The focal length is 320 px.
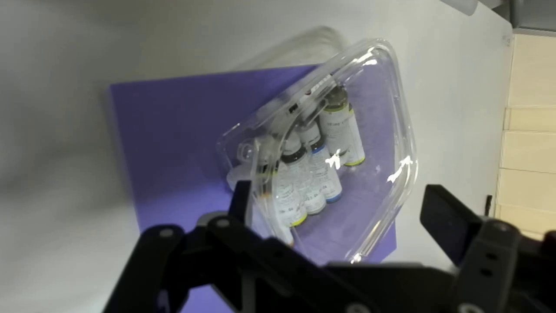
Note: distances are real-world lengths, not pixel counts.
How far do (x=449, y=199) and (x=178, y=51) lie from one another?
0.175 meters

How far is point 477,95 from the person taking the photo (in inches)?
26.21

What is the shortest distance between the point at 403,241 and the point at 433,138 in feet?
0.575

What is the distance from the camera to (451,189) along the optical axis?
2.014 feet

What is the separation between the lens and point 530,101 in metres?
3.254

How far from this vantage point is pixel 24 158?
0.156 metres

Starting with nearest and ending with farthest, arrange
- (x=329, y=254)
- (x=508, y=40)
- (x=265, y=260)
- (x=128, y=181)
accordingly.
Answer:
1. (x=265, y=260)
2. (x=128, y=181)
3. (x=329, y=254)
4. (x=508, y=40)

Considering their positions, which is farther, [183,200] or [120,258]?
[183,200]

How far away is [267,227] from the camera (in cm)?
23.7

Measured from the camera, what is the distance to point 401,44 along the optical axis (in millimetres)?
408

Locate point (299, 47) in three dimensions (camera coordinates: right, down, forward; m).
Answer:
(0.017, -0.097, 0.278)

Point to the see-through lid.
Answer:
(406, 169)

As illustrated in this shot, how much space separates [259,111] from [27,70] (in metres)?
0.144

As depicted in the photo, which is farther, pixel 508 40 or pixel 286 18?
pixel 508 40

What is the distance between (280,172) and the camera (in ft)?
0.798

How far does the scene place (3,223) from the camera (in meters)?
0.153

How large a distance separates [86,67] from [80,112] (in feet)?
0.079

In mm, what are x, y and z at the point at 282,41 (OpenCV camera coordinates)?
(2, -97, 264)
